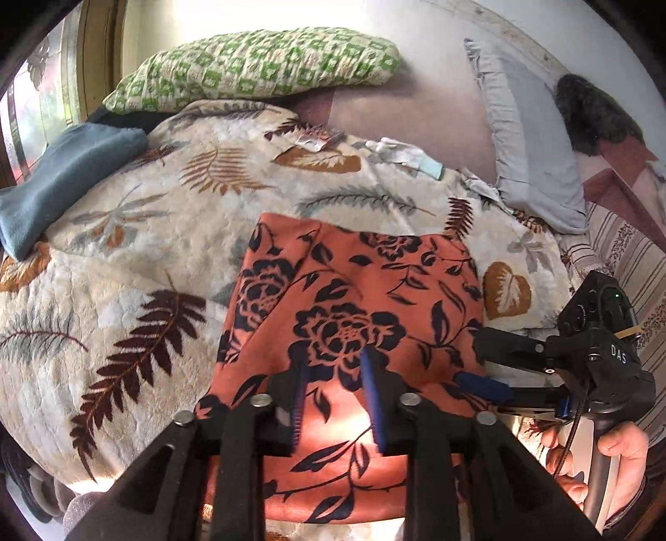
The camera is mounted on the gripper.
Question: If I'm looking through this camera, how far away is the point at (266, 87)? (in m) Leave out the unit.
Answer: 0.390

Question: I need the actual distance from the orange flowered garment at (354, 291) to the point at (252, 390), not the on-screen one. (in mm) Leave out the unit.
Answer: 105

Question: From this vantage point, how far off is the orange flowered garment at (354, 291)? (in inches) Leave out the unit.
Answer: 7.7

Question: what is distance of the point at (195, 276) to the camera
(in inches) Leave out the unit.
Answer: 8.8

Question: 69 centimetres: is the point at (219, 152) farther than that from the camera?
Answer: no

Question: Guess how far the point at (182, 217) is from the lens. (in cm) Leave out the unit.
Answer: 26.3

